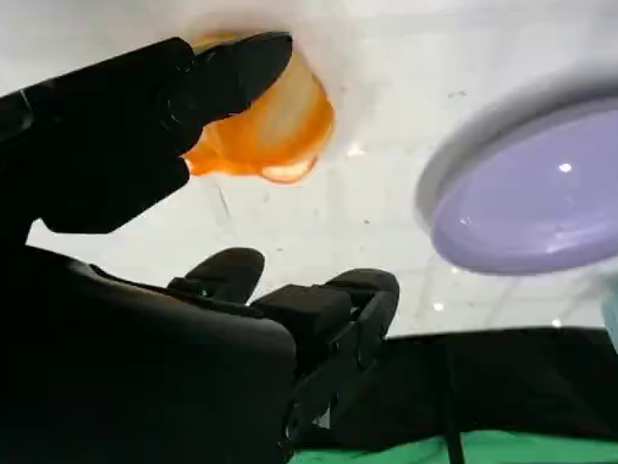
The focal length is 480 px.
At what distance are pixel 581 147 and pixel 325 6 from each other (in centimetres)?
19.2

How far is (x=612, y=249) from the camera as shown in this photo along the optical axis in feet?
1.257

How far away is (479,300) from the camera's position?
511mm

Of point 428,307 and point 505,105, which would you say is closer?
point 505,105

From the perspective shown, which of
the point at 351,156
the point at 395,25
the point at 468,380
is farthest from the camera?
the point at 468,380

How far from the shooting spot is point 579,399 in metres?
0.824

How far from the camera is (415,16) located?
228mm

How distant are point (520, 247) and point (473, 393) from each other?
1.564 ft

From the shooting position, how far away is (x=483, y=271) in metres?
0.417

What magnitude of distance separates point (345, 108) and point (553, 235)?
9.01 inches

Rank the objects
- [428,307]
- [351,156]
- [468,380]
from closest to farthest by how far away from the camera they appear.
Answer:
[351,156], [428,307], [468,380]

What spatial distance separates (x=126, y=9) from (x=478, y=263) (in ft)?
1.077

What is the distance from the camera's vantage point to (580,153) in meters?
0.310

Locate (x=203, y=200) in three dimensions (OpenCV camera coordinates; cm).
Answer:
(-7.7, -2.3, 34.7)

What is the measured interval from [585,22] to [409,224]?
0.186 m

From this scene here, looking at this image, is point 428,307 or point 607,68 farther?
point 428,307

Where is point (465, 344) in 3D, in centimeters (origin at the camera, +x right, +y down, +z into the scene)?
(26.1, 18.9, 80.0)

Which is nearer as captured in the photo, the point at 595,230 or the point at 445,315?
the point at 595,230

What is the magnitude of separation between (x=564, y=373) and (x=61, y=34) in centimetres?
88.1

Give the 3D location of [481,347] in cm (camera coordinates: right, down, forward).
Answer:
(28.9, 19.3, 80.2)

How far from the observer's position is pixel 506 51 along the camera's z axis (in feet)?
0.809

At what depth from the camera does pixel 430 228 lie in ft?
1.196

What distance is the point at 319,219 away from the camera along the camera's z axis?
0.374 meters
